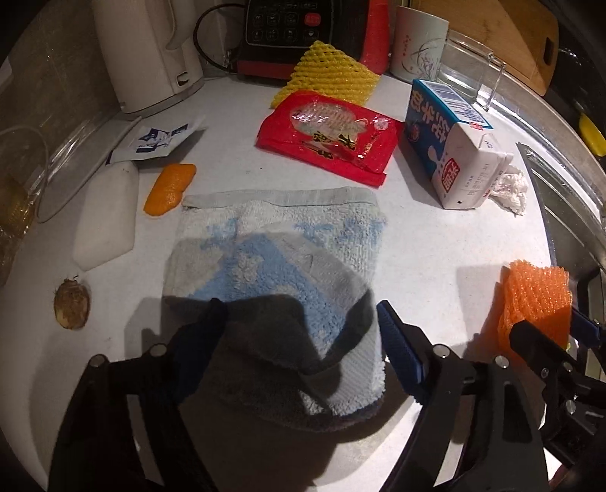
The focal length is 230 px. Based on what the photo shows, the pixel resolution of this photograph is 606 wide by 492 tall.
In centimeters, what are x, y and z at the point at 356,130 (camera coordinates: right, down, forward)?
(4.8, -9.8, 17.5)

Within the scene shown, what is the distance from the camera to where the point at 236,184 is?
0.168m

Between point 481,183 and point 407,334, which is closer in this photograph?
point 407,334

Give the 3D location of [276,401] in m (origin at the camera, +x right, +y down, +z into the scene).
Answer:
(-0.010, 0.071, 0.090)

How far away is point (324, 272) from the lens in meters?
0.107

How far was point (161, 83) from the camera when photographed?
0.713 ft

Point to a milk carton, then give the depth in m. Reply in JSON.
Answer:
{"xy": [454, 144], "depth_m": 0.121}

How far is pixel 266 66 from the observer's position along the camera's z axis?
0.233m

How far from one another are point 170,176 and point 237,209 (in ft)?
0.233

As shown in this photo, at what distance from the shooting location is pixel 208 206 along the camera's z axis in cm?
15.8

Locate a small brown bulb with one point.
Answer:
(72, 302)

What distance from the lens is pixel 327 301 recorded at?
0.097 m

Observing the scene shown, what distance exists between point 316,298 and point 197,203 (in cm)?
11.6

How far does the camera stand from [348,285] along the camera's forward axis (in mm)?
101

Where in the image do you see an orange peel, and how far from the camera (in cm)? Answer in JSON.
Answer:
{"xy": [170, 189], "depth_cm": 16.1}

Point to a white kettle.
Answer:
(148, 49)

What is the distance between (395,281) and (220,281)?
99mm

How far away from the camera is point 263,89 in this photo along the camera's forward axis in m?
0.256

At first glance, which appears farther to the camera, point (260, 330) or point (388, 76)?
point (388, 76)

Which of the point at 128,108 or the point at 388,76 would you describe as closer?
the point at 128,108

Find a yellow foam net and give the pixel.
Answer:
(329, 72)

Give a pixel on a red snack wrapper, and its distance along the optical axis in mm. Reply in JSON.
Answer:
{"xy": [329, 136], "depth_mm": 173}

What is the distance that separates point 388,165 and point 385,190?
1.16 inches
